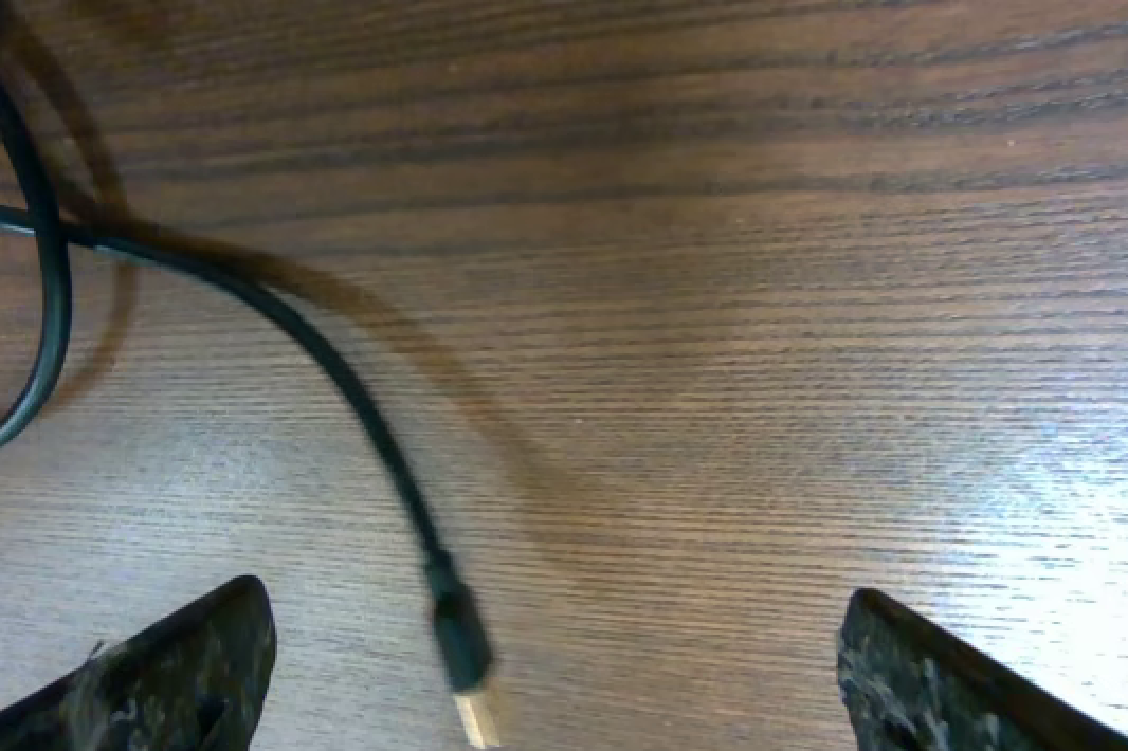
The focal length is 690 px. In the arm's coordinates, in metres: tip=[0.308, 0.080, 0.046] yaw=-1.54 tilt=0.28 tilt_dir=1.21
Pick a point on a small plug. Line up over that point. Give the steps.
Small plug: pixel (456, 623)
Spot straight below the gripper: (632, 458)
Gap right in the image ≈ -0.044 m
Gap up in the image ≈ -0.051 m
Image right, in the arm's axes = (cos(yaw), sin(yaw)) = (cos(-1.54), sin(-1.54)) = (0.031, -1.000)
Image up, in the arm's axes = (-sin(yaw), cos(yaw)) = (1.000, 0.031)
Move = gap right × image right + gap up × image up = -0.044 × (0.031, -1.000) + (-0.051) × (1.000, 0.031) = (-0.052, 0.042) m
Target = tip + move = (0.308, 0.080) + (-0.052, 0.042) = (0.256, 0.122) m
Distance to move = √((-0.052)² + 0.042²) = 0.067 m
Already lined up (within 0.02 m)? 0.067 ≥ 0.02, so no
